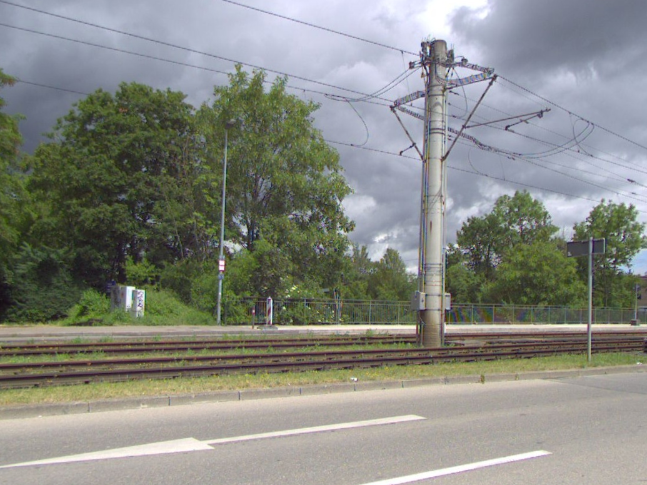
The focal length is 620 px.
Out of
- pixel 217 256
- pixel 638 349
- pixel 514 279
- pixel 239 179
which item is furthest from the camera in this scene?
pixel 514 279

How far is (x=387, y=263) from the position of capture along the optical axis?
2783 inches

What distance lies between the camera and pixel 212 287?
86.9ft

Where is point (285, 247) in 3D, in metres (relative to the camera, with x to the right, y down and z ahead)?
(-1.92, 0.26, 30.67)

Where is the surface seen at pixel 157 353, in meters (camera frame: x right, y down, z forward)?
(-3.65, 2.32, 13.10)

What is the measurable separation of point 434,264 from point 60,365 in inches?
431

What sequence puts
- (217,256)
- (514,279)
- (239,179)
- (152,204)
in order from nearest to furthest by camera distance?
(217,256) < (239,179) < (152,204) < (514,279)

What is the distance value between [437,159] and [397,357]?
6918 millimetres

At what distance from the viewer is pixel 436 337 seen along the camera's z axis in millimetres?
17905

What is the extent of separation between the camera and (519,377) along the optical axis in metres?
11.4

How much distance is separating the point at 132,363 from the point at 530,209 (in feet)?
166

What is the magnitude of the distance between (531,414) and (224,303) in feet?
62.5

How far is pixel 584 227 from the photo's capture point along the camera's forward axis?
5718cm

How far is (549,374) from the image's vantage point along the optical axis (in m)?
12.1

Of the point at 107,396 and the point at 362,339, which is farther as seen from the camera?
the point at 362,339

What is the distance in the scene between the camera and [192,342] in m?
15.6

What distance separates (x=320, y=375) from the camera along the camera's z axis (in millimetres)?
9791

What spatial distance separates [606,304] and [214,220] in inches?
1267

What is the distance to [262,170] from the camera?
1235 inches

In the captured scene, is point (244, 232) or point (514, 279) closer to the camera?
point (244, 232)

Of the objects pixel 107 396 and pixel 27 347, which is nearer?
pixel 107 396

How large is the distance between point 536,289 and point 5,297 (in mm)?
36508

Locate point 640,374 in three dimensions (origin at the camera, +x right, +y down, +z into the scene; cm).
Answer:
(637, 258, 1278)
